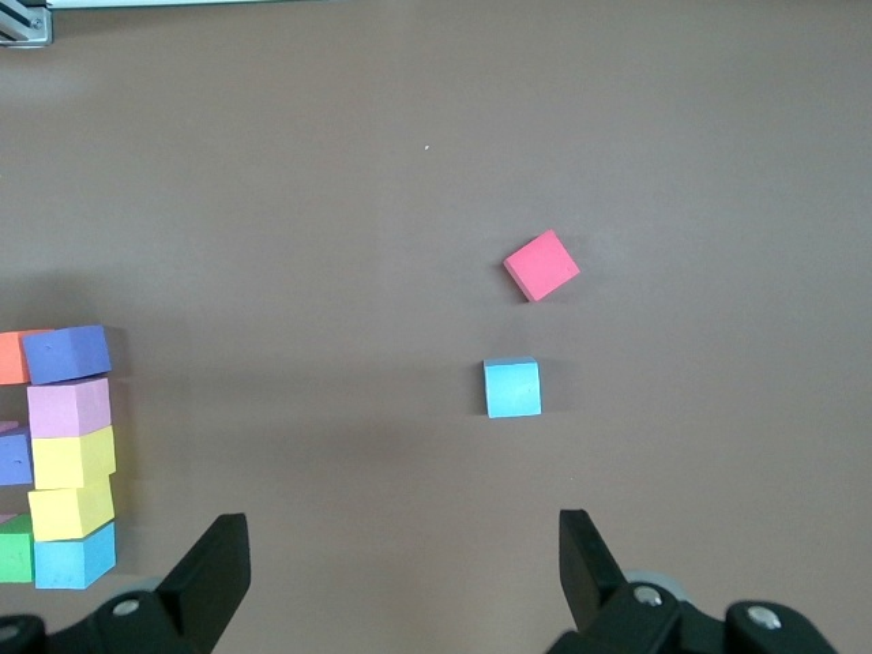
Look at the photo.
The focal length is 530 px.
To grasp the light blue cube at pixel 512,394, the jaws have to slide right.
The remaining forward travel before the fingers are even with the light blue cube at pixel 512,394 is 0.428 m.
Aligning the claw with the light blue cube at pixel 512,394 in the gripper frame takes 0.098 m right and 0.064 m down.
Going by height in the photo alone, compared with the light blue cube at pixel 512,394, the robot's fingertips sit lower.
